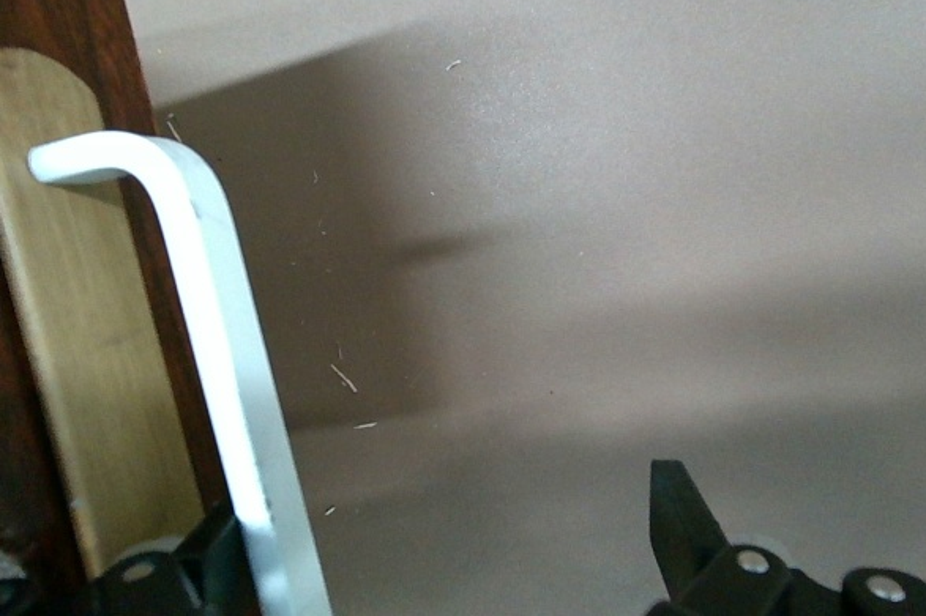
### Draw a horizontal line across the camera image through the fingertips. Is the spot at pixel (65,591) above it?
no

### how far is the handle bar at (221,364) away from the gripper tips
7.6 cm

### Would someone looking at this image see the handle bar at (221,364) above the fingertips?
yes

